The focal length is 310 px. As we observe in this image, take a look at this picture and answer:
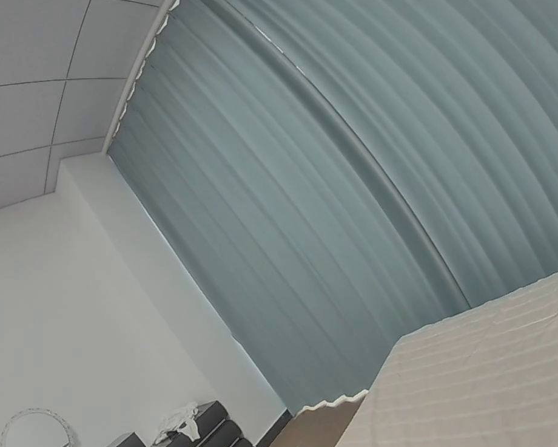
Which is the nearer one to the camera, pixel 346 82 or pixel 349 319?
pixel 346 82

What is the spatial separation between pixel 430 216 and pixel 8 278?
2.849 m

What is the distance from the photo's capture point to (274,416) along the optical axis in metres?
2.230

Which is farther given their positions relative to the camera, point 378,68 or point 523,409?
point 378,68

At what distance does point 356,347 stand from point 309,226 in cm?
80.7

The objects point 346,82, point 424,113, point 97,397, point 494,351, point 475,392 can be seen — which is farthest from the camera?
point 97,397

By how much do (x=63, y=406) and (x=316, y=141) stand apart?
2.344m

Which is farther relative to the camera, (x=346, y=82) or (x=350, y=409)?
(x=350, y=409)

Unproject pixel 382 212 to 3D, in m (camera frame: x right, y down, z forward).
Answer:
(0.523, -0.070, 1.606)

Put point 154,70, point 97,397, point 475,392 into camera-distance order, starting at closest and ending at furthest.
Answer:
1. point 475,392
2. point 97,397
3. point 154,70

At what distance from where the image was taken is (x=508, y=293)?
1.326 meters

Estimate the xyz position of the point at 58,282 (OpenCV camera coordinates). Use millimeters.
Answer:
(-1748, 371, 2119)

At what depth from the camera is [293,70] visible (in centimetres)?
169.2

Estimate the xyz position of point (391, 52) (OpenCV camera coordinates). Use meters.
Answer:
(0.520, -0.812, 1.423)

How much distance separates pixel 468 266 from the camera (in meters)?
1.422

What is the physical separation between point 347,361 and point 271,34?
1.997 metres

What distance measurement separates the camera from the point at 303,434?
190.7cm

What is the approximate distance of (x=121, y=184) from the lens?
2672 millimetres

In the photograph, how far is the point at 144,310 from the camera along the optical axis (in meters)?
2.226

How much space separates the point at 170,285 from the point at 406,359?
184.9cm

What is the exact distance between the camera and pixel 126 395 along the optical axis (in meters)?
1.911

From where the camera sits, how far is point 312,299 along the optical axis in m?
1.958

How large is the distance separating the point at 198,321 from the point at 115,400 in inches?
34.98
